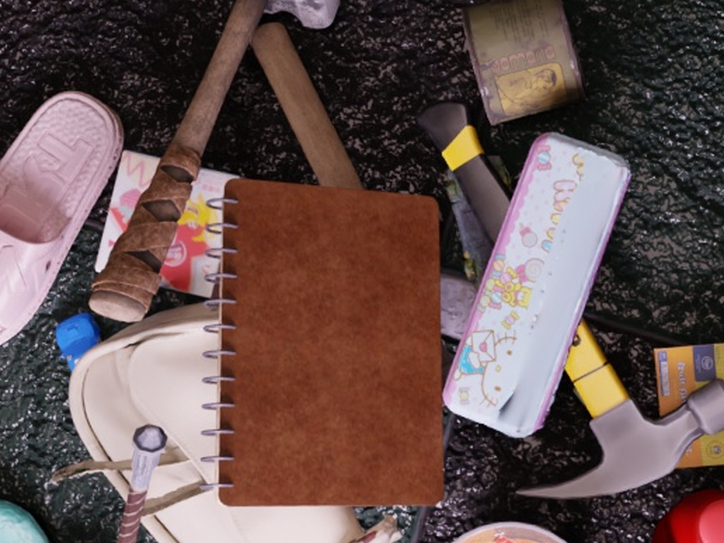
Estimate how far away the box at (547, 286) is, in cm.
91.5
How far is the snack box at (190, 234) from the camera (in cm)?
97.7
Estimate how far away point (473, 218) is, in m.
0.97
